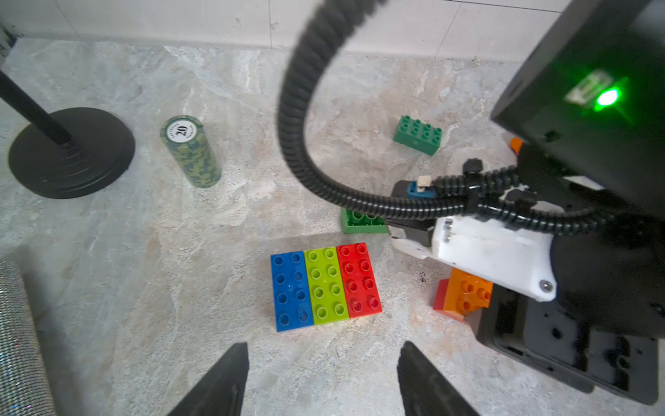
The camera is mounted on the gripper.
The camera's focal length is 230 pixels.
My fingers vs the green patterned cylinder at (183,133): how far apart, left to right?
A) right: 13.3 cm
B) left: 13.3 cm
B) left: 13.3 cm
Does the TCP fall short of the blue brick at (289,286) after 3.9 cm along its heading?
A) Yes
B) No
A) Yes
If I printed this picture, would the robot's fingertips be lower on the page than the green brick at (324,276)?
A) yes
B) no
A) yes
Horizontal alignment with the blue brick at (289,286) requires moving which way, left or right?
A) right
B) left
B) left
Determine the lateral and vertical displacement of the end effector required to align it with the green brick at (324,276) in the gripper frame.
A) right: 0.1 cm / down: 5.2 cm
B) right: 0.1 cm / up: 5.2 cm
A) right: 0.1 cm / down: 5.2 cm
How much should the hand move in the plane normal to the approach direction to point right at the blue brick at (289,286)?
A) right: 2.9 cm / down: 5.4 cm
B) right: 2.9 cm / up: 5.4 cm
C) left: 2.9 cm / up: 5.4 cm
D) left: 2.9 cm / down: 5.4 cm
D) left: 2.9 cm / down: 5.4 cm
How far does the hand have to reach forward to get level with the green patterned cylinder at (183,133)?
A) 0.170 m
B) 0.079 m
A) 0.170 m
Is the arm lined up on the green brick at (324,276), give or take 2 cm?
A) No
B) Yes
A) No
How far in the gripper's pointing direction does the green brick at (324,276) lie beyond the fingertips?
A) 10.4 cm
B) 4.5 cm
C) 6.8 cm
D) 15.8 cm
A) 10.4 cm
